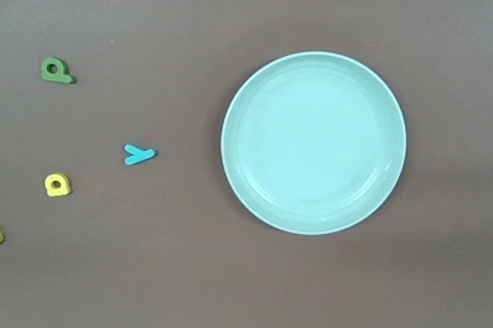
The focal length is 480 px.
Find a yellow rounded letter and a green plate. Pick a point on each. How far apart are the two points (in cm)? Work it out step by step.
Yellow rounded letter: at (58, 185), depth ≈ 54.9 cm
Green plate: at (314, 142), depth ≈ 53.4 cm
Offset across the image ≈ 29.5 cm
Depth offset = 54.9 − 53.4 = 1.5 cm
Straight-line distance = √(offset across the image² + depth offset²) = √(29.5² + 1.5²) = 29.5 cm
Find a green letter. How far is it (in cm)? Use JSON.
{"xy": [58, 72], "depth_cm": 51.0}
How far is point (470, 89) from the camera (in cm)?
52.2
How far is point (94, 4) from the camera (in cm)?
49.8
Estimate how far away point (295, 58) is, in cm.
49.4
